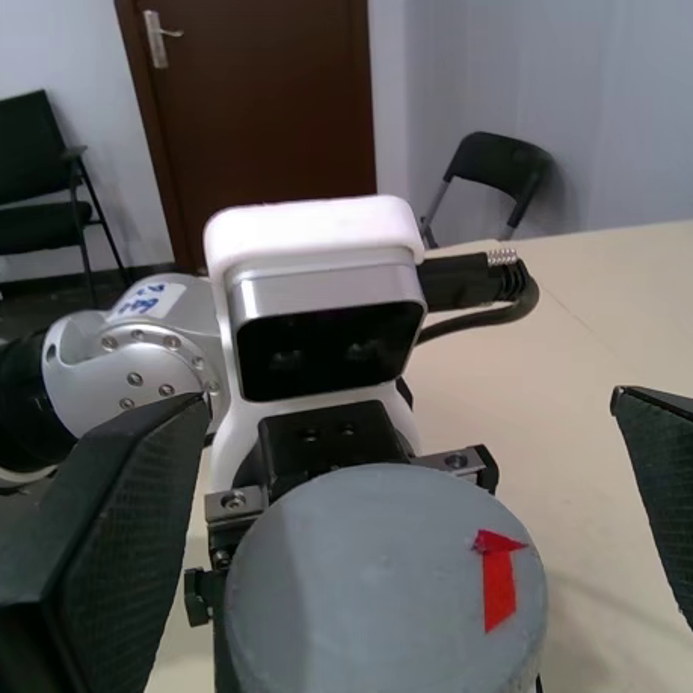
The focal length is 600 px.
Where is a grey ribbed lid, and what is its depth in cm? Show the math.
Pixel: (355, 600)
Edge pixels: (227, 594), (545, 594)
Size in the image = 545 - 227 = 318 px
Actual size ≈ 4.4 cm
Depth = focal length * actual size / size in the image = 600 * 4.4 / 318 = 8.3 cm
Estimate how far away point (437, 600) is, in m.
0.078
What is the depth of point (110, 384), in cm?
22.8
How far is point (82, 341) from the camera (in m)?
0.232
